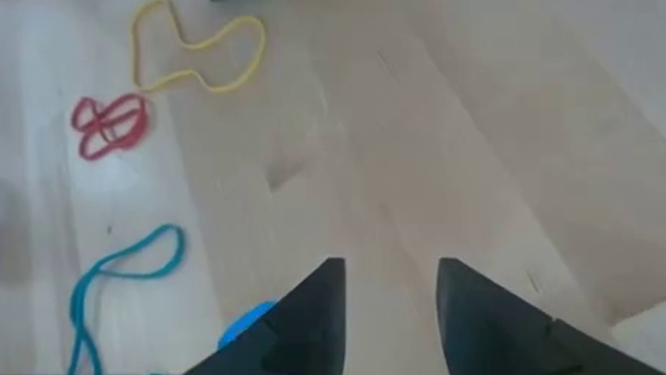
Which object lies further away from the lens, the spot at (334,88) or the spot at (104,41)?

the spot at (104,41)

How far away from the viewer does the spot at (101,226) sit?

It's 28.8 cm away.

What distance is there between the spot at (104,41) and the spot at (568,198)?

My estimate is 33.2 cm.

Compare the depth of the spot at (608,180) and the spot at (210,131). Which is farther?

The spot at (210,131).

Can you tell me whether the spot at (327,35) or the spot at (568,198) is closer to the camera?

The spot at (568,198), by the look of it.

